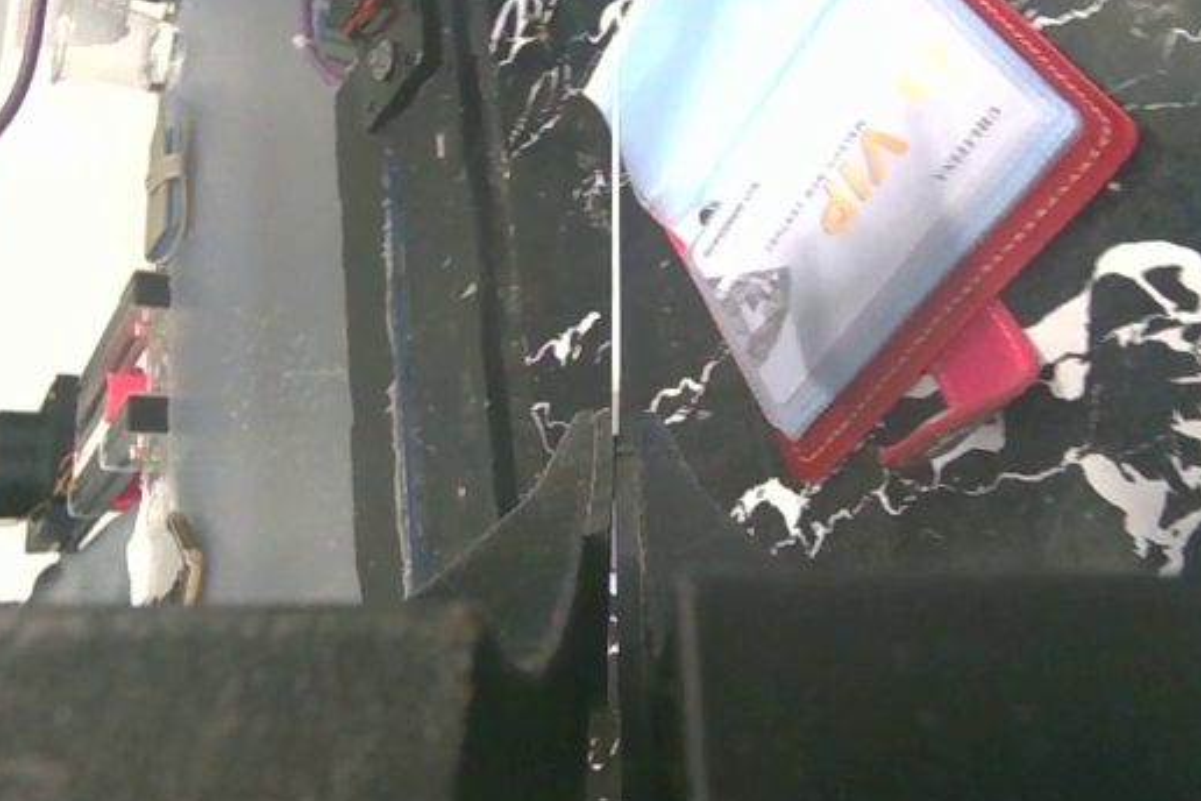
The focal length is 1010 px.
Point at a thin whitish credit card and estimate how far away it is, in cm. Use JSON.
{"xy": [908, 129], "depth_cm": 21.0}
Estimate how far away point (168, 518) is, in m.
0.705
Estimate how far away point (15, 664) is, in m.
0.033
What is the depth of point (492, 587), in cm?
8.1
